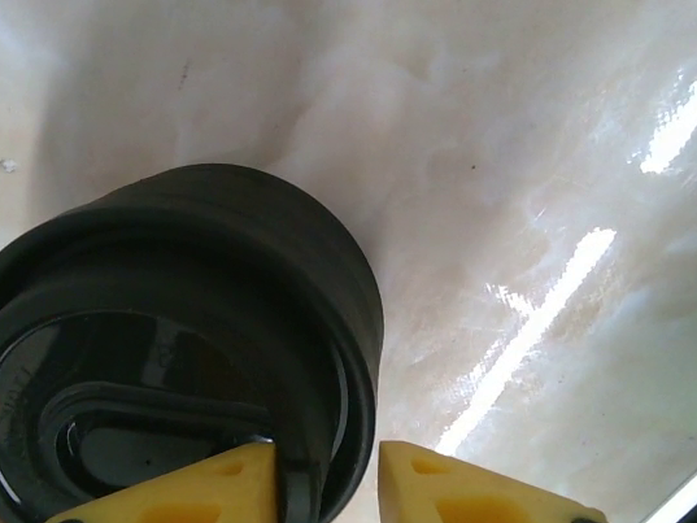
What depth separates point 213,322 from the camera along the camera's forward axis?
0.277 feet

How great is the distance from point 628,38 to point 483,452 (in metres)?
0.110

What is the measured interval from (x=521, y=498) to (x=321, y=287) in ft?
0.156

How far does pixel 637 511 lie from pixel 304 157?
0.444ft

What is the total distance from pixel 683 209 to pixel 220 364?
0.347 ft

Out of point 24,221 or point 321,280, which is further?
point 24,221

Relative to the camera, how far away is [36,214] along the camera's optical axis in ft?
0.474

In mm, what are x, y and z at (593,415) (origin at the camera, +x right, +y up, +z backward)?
(65, -41, -137)

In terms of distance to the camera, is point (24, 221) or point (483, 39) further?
point (24, 221)

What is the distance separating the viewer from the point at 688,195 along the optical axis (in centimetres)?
11.6

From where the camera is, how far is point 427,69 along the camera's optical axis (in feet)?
0.377

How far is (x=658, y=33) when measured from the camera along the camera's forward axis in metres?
0.106

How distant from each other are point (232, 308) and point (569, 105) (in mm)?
84

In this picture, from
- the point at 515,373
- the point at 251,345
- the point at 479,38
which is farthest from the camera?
the point at 515,373

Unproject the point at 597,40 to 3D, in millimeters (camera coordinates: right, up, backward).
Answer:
(52, 46, -108)

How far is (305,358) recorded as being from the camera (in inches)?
3.55

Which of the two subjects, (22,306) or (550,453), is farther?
(550,453)

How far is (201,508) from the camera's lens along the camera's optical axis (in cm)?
6.9

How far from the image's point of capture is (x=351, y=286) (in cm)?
11.1

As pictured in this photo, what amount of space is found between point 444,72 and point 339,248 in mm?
46

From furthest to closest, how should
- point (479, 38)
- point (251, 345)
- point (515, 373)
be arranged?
point (515, 373), point (479, 38), point (251, 345)

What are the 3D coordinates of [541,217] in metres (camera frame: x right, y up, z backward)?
(0.045, 0.010, -0.122)

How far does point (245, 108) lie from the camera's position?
0.409 feet
